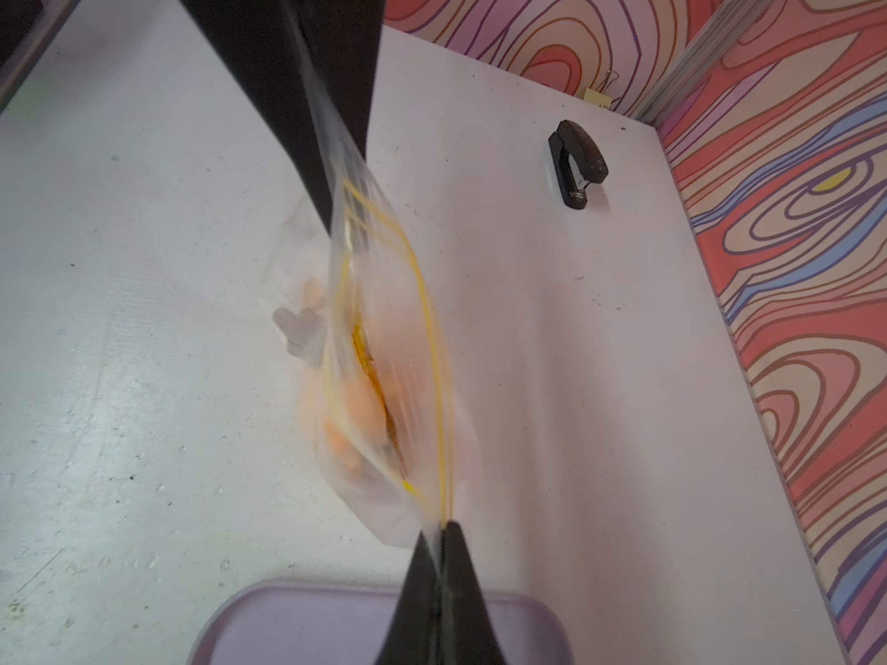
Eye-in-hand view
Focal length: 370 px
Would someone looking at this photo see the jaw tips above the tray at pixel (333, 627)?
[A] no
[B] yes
[B] yes
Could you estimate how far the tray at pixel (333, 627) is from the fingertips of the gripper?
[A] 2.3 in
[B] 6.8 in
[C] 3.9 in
[B] 6.8 in
